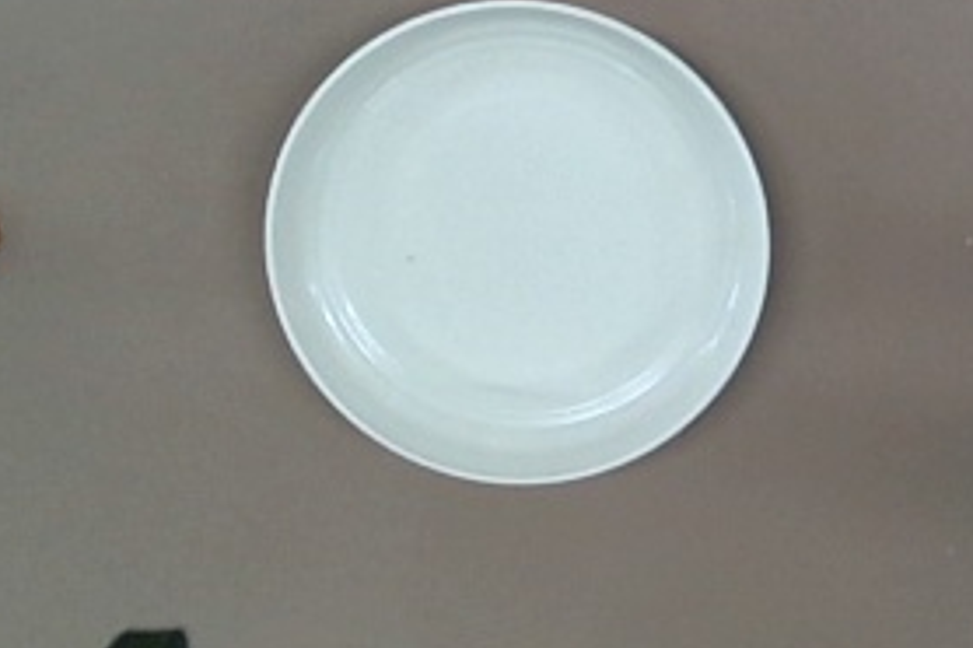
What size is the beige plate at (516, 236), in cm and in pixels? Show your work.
Physical size: about 20.1 cm
Edge pixels: (264, 243), (771, 243)
Size in pixels = 771 - 264 = 507 px
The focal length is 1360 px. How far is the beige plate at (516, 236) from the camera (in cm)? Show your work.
Depth = focal length * physical size / size in pixels = 1360 * 20.1 / 507 = 53.9 cm
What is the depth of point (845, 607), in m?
0.595
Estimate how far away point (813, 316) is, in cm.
56.8
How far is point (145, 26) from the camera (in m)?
0.540
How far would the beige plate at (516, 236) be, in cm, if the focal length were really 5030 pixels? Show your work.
Depth = focal length * physical size / size in pixels = 5030 * 20.1 / 507 = 199.4 cm
